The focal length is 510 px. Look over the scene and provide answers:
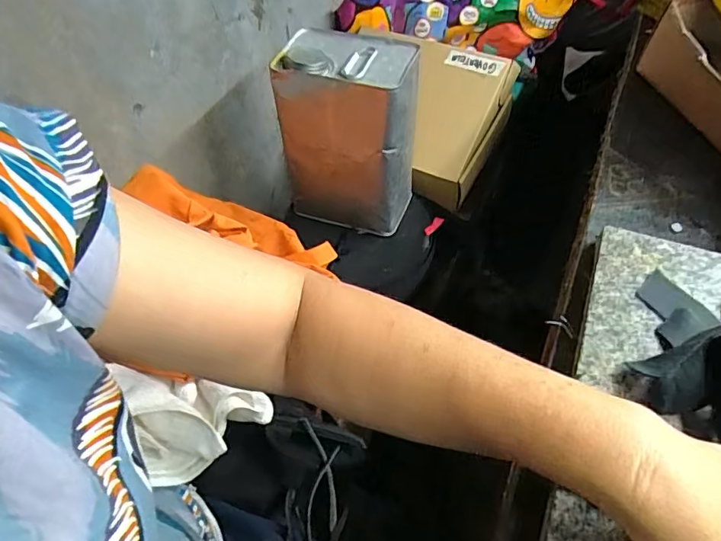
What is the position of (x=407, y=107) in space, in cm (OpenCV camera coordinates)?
(5.4, -18.6, 57.7)

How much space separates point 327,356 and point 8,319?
0.157m

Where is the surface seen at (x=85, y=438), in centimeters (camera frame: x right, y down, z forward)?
(-13.5, 8.3, 24.8)

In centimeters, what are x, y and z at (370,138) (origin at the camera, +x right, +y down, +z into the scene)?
(1.1, -15.2, 58.3)

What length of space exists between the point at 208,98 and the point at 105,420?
0.513 m

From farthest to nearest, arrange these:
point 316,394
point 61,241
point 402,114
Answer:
1. point 402,114
2. point 316,394
3. point 61,241

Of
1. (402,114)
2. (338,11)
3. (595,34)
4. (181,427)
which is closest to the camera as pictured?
(181,427)

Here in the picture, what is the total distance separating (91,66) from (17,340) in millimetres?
400

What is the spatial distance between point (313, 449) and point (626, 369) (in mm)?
287

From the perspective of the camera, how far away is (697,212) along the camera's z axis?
0.439 metres

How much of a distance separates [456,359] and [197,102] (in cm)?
53.1

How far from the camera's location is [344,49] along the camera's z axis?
0.607 meters

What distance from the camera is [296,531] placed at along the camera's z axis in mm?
436

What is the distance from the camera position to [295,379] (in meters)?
0.312

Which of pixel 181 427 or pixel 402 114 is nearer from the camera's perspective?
pixel 181 427

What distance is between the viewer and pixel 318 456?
0.479 m

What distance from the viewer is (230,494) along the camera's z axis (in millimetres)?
461

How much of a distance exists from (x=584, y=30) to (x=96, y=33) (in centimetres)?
92.5

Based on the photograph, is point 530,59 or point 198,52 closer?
point 198,52

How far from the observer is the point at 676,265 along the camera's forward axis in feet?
1.243

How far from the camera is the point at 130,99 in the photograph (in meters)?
0.559

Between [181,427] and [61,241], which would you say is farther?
[181,427]

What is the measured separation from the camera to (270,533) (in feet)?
1.412
